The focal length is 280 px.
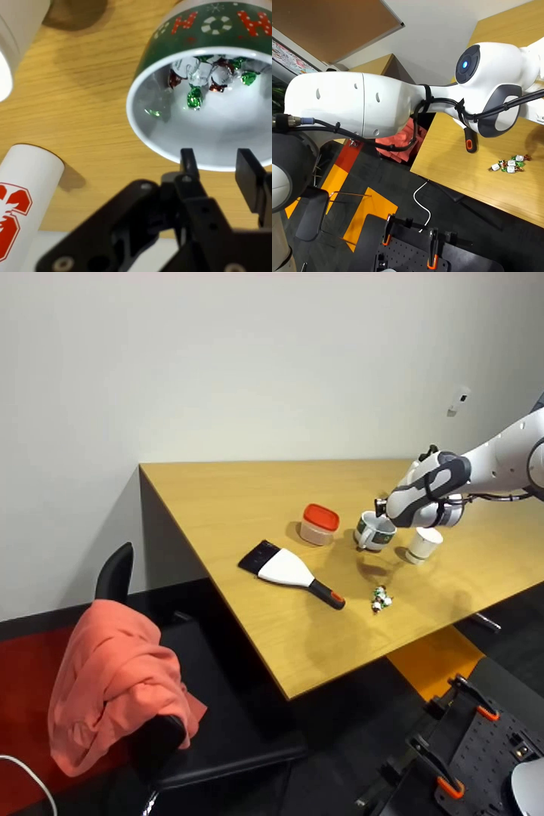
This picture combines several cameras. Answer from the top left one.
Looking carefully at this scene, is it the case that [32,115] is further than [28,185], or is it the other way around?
[28,185]

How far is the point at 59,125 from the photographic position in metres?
0.387

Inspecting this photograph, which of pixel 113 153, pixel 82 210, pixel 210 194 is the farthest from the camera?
pixel 82 210

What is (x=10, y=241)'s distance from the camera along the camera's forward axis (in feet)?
1.249

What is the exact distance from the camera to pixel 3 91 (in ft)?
0.553

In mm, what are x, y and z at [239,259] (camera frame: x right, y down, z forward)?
(27, 32, 70)

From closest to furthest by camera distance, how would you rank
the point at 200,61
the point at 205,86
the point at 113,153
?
the point at 200,61 → the point at 205,86 → the point at 113,153

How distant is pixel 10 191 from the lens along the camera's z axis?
1.344 ft

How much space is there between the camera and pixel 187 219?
94mm

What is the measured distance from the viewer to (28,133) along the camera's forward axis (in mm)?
427

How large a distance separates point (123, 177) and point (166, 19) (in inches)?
13.29

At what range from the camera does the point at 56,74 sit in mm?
305

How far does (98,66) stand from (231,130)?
143mm

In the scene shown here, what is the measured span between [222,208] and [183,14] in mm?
419

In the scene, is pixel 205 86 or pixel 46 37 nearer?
pixel 205 86

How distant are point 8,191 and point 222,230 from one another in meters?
0.386

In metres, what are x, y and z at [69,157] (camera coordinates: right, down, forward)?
(-0.106, 0.035, 0.460)

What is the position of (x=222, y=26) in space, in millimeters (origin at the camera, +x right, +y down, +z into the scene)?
(44, -57, 139)

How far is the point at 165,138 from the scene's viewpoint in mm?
223

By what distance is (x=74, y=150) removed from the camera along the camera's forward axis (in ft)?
1.433

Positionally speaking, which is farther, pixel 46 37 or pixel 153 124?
pixel 46 37

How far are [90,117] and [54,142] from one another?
0.105m

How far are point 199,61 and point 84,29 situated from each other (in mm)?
109
